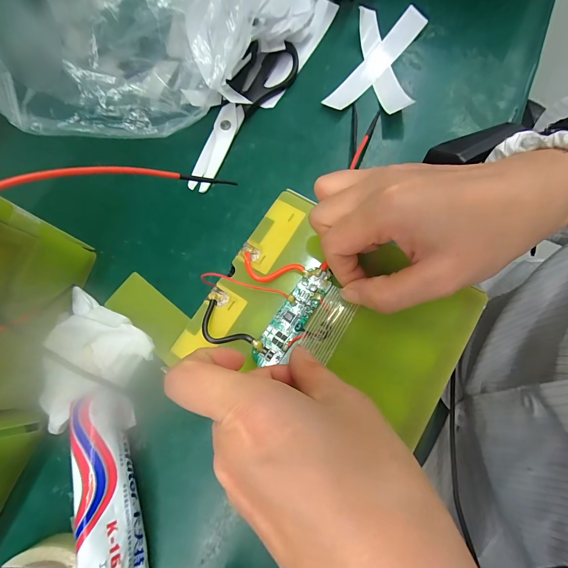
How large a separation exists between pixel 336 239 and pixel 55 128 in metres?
0.28

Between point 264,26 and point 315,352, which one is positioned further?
point 264,26

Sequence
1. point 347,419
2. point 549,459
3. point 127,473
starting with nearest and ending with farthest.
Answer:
1. point 347,419
2. point 127,473
3. point 549,459

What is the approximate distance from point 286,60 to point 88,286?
0.975ft

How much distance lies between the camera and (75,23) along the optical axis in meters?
0.31

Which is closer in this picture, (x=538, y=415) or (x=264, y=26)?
(x=538, y=415)

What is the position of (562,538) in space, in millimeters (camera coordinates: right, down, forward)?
(200, 182, 216)

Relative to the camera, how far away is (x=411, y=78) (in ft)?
1.01

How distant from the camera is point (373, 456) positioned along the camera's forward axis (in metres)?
0.09

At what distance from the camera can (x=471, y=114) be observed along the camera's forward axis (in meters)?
0.29

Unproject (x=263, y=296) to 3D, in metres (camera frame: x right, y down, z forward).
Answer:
(-0.012, 0.007, 0.184)

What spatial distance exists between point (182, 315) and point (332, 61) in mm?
303

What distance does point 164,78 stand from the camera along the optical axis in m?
0.32

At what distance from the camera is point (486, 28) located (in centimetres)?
32.3

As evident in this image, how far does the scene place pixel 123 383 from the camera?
23.5 cm

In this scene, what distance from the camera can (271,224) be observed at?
0.645ft

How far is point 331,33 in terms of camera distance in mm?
321

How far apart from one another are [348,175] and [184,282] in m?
0.17

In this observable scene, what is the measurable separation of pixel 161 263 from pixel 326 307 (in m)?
0.17

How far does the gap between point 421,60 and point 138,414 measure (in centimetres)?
43.2

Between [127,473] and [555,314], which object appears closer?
[127,473]

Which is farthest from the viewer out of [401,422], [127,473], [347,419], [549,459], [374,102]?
[374,102]

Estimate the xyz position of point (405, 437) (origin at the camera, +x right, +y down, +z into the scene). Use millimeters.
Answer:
(63, 80, 156)
